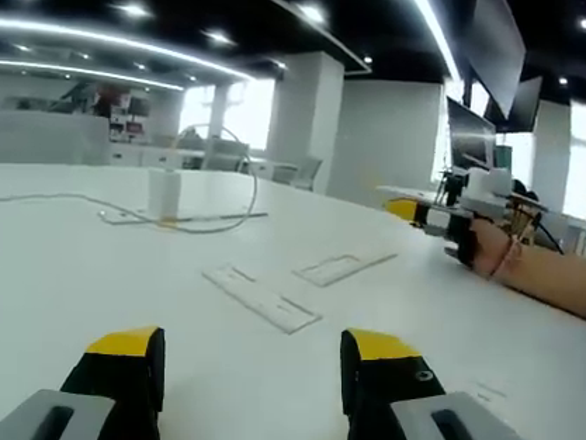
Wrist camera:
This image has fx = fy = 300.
the small white upright block depth estimate (feet): 1.2
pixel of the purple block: can't see any purple block
